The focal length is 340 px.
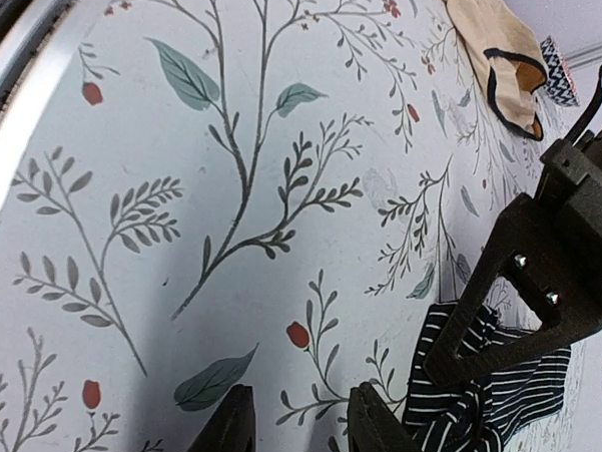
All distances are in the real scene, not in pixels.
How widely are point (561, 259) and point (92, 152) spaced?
0.554ft

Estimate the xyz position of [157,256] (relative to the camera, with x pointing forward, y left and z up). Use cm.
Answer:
(9.2, 4.1, -0.9)

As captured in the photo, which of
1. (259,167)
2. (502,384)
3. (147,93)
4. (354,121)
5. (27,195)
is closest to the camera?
(27,195)

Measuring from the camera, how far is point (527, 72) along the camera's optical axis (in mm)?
280

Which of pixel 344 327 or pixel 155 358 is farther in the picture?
pixel 344 327

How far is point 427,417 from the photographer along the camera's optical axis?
136 mm

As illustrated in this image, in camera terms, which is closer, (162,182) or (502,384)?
(162,182)

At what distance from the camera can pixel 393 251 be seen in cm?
14.8

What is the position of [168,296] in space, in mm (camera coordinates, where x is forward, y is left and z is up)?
(92, 38, -20)

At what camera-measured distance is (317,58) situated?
13.9cm

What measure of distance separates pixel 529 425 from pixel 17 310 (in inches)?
15.17

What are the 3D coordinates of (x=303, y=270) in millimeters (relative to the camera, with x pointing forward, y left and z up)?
(119, -1, -15)

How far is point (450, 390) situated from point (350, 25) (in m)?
0.19

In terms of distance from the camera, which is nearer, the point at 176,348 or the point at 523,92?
the point at 176,348

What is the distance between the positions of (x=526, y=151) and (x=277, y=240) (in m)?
0.31

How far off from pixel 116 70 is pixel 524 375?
0.30 m

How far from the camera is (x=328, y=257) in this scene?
0.13 m

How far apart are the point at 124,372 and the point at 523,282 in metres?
0.15

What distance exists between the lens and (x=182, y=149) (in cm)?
10.0

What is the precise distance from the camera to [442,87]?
7.97 inches

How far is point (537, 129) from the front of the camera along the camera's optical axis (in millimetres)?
310

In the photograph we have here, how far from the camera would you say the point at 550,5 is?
0.44 metres

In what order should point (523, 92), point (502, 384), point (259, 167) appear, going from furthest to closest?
point (523, 92)
point (502, 384)
point (259, 167)
